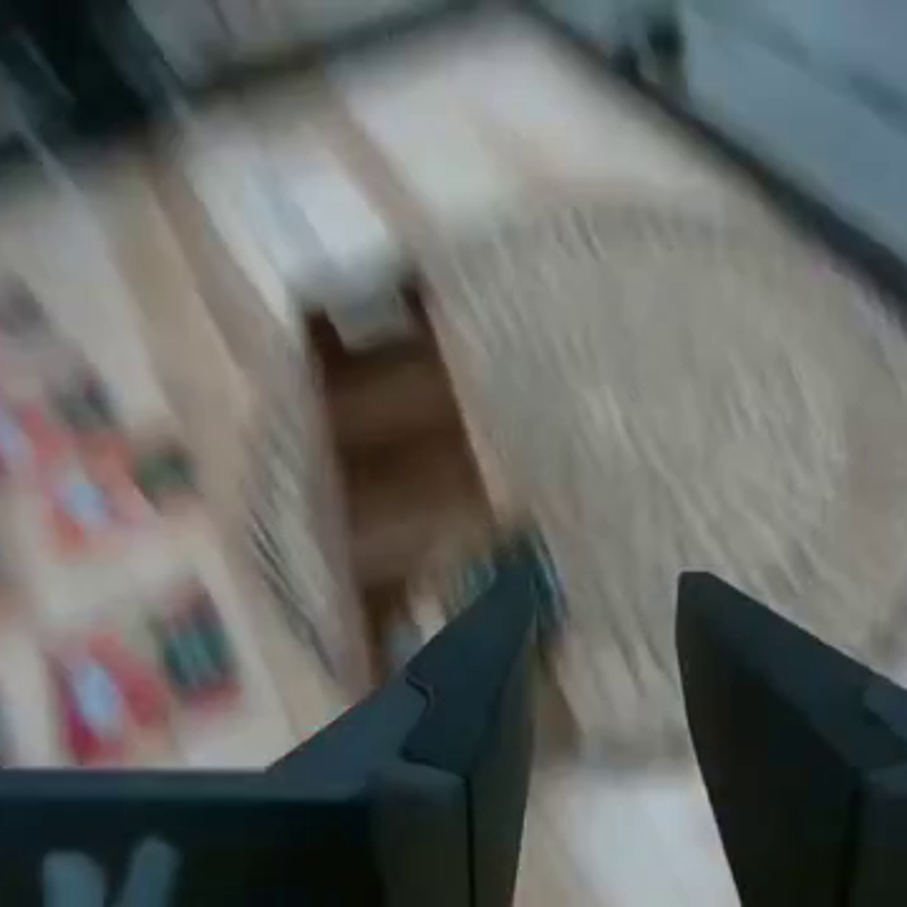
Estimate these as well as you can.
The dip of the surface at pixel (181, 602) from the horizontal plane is 0 degrees.
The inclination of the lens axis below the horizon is 51 degrees.
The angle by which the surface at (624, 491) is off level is 0 degrees.
